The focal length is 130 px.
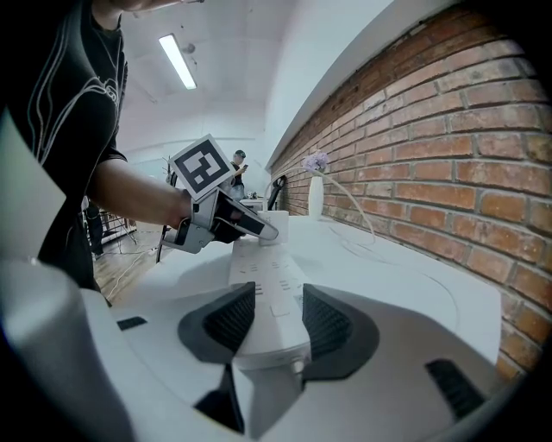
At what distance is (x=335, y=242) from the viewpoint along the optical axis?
0.346m

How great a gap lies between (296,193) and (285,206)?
367mm

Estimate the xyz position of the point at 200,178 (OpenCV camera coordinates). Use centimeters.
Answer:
(-9.4, -5.2, 14.3)

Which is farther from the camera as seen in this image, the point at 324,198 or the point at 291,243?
the point at 324,198

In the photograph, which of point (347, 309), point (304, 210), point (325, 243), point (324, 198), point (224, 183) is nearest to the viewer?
point (347, 309)

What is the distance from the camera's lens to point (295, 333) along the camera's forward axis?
0.296 feet

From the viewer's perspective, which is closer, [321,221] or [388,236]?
[388,236]

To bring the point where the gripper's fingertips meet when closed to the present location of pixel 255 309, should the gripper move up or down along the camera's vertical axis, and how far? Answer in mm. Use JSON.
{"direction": "down", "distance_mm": 31}

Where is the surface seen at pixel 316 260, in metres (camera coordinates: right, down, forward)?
(0.078, 0.080, 0.248)

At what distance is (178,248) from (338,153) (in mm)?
738

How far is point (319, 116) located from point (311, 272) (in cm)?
96.5

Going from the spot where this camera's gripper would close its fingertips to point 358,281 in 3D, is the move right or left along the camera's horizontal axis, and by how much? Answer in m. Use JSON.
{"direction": "right", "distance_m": 0.134}

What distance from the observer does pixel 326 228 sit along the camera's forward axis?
1.623 ft

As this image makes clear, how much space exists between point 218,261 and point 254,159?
2916 millimetres

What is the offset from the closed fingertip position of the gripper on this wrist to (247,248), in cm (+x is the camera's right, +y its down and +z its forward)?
(-4.1, -0.8, 9.7)

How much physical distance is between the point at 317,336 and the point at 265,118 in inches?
136.99

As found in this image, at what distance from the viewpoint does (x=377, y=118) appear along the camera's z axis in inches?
13.03

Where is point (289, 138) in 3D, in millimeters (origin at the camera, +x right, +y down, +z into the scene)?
(126, -836, 1194)

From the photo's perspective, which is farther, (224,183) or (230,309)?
(224,183)

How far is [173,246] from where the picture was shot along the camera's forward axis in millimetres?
162

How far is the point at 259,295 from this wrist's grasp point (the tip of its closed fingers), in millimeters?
33

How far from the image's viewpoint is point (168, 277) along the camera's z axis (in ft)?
0.533

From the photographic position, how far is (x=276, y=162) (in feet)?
6.933

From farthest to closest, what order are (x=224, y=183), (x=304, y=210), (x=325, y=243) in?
1. (x=304, y=210)
2. (x=325, y=243)
3. (x=224, y=183)

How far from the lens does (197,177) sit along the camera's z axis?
0.141 metres

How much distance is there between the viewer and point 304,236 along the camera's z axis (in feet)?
1.313

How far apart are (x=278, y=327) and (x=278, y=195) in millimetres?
1920
